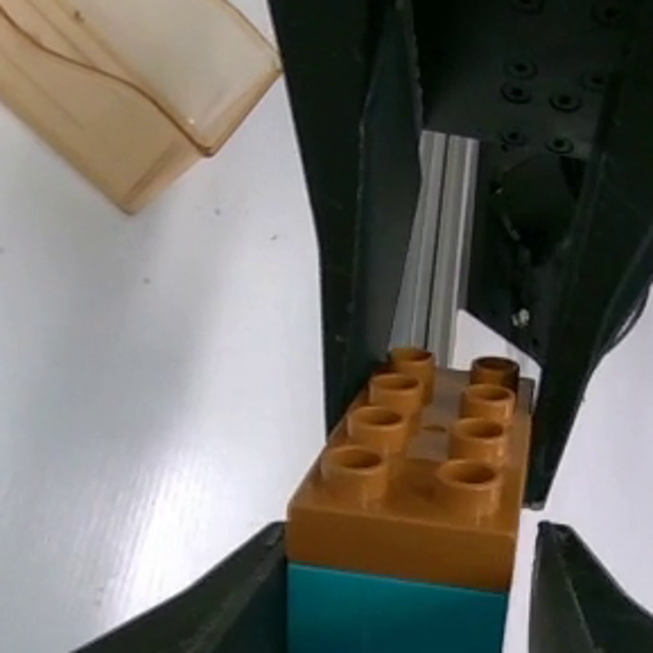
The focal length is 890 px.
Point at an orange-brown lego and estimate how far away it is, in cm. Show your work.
Position in the image: (412, 493)
Edge pixels: (325, 451), (524, 478)
Size in the image = √((524 - 325)² + (478 - 451)²) = 201 px
True size ≈ 3.0 cm
Depth = focal length · true size / size in the image = 890 · 3.0 / 201 = 13.3 cm
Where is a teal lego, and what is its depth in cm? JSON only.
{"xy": [367, 629], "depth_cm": 13.0}
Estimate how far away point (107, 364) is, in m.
0.36
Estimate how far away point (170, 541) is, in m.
0.36
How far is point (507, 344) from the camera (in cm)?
55.4
